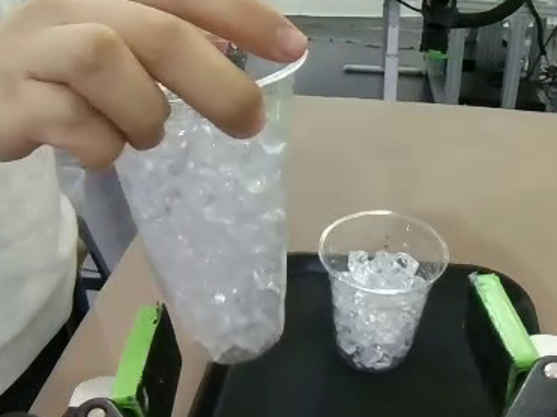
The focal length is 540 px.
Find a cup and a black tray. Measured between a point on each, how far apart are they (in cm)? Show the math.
Cup: at (382, 257), depth: about 40.5 cm
Black tray: at (289, 414), depth: about 36.8 cm
Offset across the image: about 13.4 cm
Depth offset = 40.5 - 36.8 = 3.7 cm
Distance = sqrt(offset across the image^2 + depth offset^2) = sqrt(13.4^2 + 3.7^2) = 13.9 cm
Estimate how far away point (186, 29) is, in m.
0.162
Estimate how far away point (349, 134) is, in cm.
76.2
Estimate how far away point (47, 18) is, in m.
0.162
